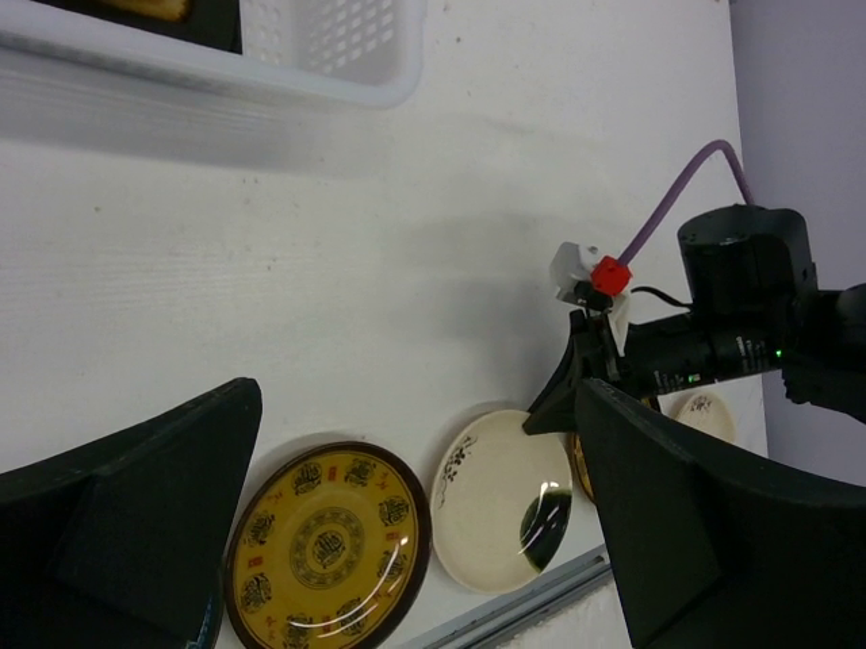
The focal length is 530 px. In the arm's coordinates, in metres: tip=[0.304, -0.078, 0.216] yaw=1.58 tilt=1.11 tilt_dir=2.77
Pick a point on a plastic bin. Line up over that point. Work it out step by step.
Plastic bin: at (347, 50)
Going straight down, the gripper lands at: (219, 387)
Gap right in the image ~ 0.051 m
Gap up in the image ~ 0.204 m
Image right, in the arm's axes = (cos(yaw), sin(yaw)) = (cos(1.58), sin(1.58)) = (-0.009, 1.000)
Image up, in the arm's axes = (-sin(yaw), cos(yaw)) = (-1.000, -0.009)
Move = gap right * image right + gap up * image up = 0.051 * (-0.009, 1.000) + 0.204 * (-1.000, -0.009) = (-0.204, 0.049) m
New position = tip + move = (0.304, -0.078) + (-0.204, 0.049) = (0.100, -0.029) m
Distance to move = sqrt((-0.204)**2 + 0.049**2) = 0.210 m
Lined up to begin with (within 0.02 m)? 0.210 >= 0.02, so no
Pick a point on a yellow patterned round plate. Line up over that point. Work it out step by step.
Yellow patterned round plate: at (329, 550)
Going straight down, the gripper lands at: (219, 387)
Gap right in the image ~ 0.076 m
Gap up in the image ~ -0.114 m
Image right, in the arm's axes = (cos(yaw), sin(yaw)) = (cos(1.58), sin(1.58)) = (-0.009, 1.000)
Image up, in the arm's axes = (-sin(yaw), cos(yaw)) = (-1.000, -0.009)
Move = gap right * image right + gap up * image up = 0.076 * (-0.009, 1.000) + (-0.114) * (-1.000, -0.009) = (0.113, 0.077) m
New position = tip + move = (0.304, -0.078) + (0.113, 0.077) = (0.417, -0.001) m
Distance to move = sqrt(0.113**2 + 0.077**2) = 0.137 m
Lined up to begin with (within 0.02 m)? 0.137 >= 0.02, so no
